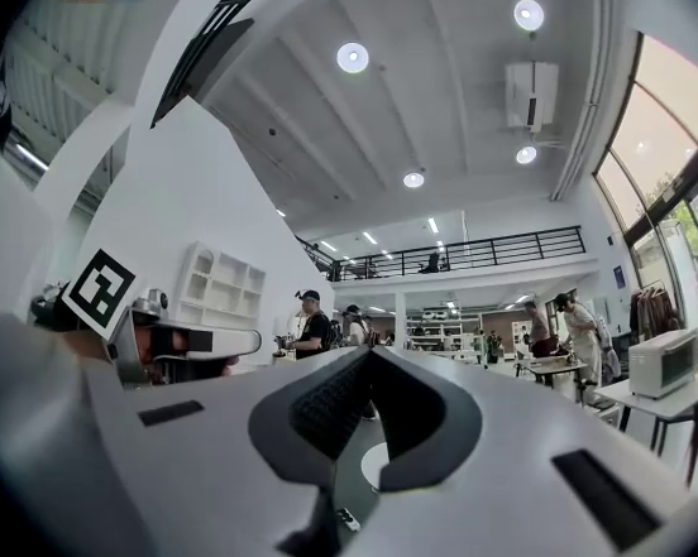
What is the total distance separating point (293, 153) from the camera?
18.911 ft

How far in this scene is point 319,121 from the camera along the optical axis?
461.1cm

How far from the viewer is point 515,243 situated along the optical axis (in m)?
4.095

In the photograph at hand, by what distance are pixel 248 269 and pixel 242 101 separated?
553.0 cm

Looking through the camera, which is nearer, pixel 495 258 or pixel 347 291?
pixel 495 258

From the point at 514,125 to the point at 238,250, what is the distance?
5.928 metres

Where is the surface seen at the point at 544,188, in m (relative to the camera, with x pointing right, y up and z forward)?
(5.914, 2.617, 3.648)

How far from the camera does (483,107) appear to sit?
2.928 metres

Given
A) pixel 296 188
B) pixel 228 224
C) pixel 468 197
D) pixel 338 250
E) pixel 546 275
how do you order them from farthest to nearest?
pixel 338 250
pixel 296 188
pixel 468 197
pixel 546 275
pixel 228 224

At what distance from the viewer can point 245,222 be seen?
2632mm

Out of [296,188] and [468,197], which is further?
[296,188]

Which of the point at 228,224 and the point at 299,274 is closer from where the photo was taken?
the point at 228,224

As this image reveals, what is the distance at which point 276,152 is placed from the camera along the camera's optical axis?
576.5 centimetres

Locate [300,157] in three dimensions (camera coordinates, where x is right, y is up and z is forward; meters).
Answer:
(-1.813, 4.209, 5.896)

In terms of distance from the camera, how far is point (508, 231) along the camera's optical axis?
4558 mm

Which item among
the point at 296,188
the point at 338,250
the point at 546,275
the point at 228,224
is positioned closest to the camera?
the point at 228,224

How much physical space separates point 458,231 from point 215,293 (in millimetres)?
8451

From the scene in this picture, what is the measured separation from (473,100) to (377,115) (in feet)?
8.570

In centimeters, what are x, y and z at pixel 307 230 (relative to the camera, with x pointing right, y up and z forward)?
(-201.1, 229.0, 898.8)

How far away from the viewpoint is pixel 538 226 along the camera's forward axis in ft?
12.751

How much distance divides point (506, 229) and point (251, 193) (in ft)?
22.135

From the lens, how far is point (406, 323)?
5334 mm

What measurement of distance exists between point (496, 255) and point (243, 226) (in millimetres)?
5932
